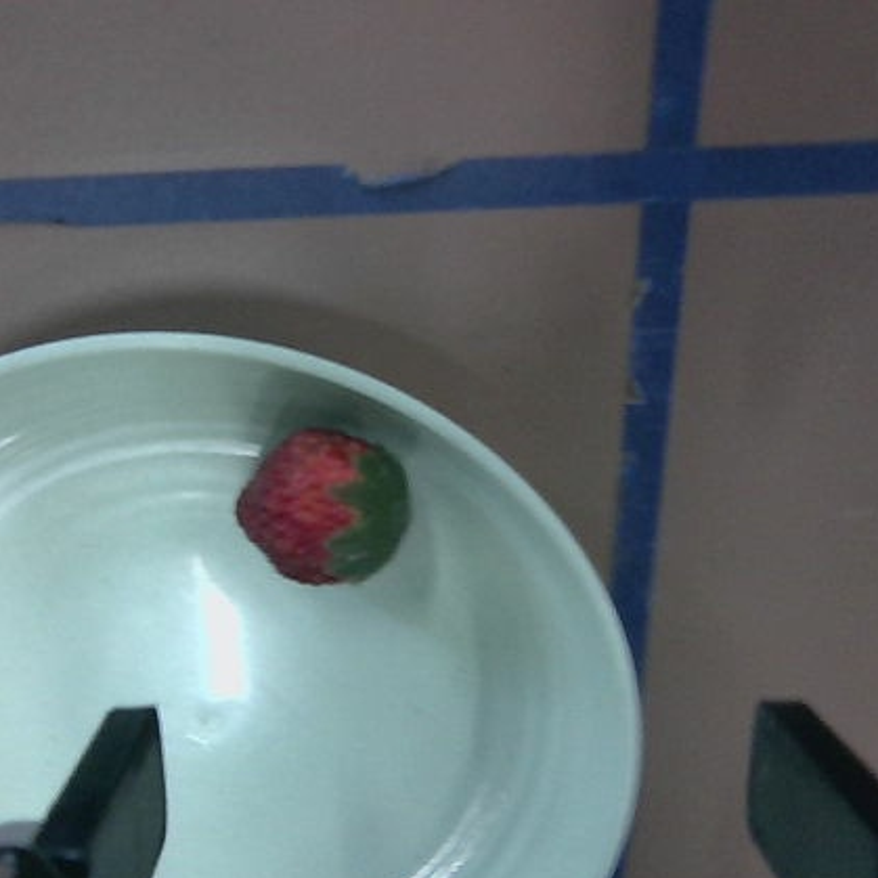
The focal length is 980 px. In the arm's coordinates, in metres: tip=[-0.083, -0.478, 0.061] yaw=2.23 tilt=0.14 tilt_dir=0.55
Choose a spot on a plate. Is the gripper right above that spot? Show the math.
Plate: pixel (401, 749)
Going straight down, the gripper lands at: (446, 590)
Gap right in the image ≈ -0.010 m
Gap up in the image ≈ -0.044 m
Image right, in the arm's axes = (cos(yaw), sin(yaw)) = (cos(2.23), sin(2.23)) = (-0.612, 0.790)
Image up, in the arm's axes = (-sin(yaw), cos(yaw)) = (-0.790, -0.612)
Move = gap right * image right + gap up * image up = -0.010 * (-0.612, 0.790) + (-0.044) * (-0.790, -0.612) = (0.041, 0.019) m
Goal = tip + move = (-0.083, -0.478) + (0.041, 0.019) = (-0.042, -0.459) m
Length of the move = sqrt(0.041^2 + 0.019^2) = 0.045 m
Lined up (within 0.02 m)? 0.045 >= 0.02, so no
